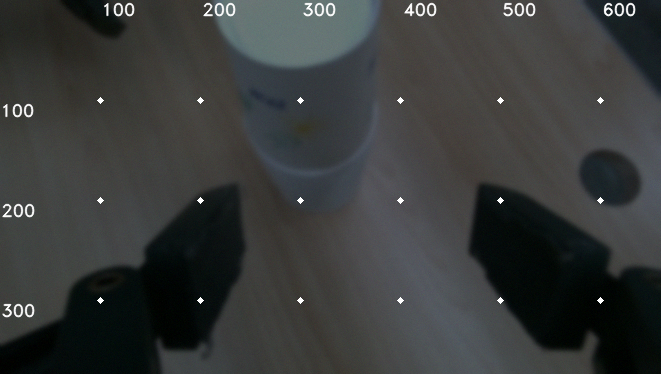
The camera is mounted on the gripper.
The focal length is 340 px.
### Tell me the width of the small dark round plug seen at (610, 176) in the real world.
48 mm

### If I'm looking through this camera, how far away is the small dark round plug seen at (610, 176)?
281 mm

